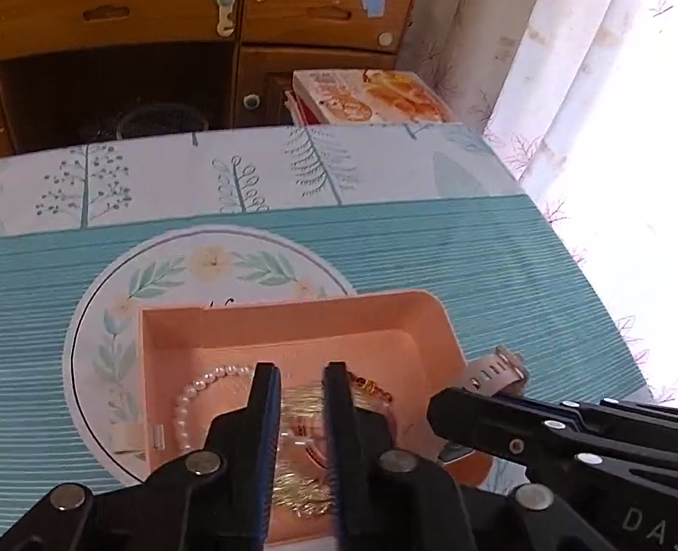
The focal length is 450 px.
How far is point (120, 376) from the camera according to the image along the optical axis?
24.4 centimetres

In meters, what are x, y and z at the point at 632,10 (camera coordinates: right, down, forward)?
(0.352, -0.299, 0.368)

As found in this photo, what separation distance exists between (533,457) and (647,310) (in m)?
0.453

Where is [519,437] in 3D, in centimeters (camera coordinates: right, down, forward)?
(5.6, 5.0, 12.3)

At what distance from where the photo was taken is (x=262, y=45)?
2.532ft

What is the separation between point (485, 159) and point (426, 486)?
1.485 ft

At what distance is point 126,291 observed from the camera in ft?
0.916

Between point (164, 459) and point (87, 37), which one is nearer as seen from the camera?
point (164, 459)

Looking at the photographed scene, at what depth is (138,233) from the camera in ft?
1.016

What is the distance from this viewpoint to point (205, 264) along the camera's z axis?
0.308m

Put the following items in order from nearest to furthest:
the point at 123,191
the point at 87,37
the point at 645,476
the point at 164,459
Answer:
the point at 645,476, the point at 164,459, the point at 123,191, the point at 87,37

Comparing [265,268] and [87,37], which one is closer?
[265,268]

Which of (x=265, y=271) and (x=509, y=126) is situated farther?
(x=509, y=126)

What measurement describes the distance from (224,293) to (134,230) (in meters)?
0.091

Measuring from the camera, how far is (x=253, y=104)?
88.1cm

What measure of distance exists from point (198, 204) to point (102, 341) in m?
0.137

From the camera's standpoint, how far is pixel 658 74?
1.208 feet

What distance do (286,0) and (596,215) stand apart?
63.8 cm

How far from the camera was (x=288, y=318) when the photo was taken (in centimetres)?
26.0

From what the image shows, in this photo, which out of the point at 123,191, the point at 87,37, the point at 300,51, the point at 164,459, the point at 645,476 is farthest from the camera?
the point at 300,51

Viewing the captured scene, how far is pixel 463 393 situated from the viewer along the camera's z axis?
14.7 cm

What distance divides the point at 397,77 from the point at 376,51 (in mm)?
137

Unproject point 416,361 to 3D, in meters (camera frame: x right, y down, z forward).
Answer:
(0.052, 0.058, 0.293)
